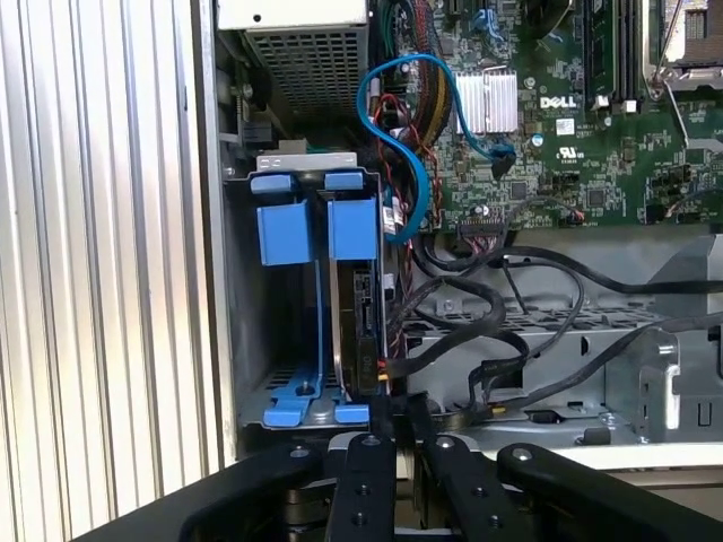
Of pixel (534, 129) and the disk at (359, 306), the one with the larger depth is pixel (534, 129).
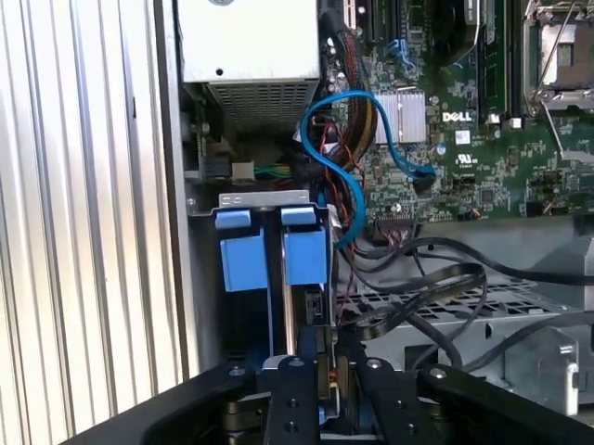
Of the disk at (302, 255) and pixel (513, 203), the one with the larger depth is pixel (513, 203).
